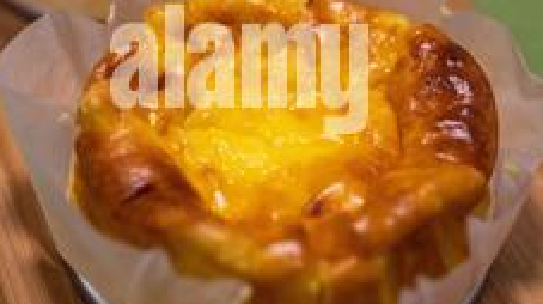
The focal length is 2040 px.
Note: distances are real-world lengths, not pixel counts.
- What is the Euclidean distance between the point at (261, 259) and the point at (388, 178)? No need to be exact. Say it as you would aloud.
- four centimetres
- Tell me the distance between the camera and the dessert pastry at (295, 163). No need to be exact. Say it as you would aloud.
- fifty-one centimetres
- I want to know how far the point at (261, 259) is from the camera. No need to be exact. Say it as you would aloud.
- forty-eight centimetres
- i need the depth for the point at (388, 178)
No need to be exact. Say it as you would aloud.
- fifty centimetres
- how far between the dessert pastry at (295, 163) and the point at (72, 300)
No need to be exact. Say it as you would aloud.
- seven centimetres
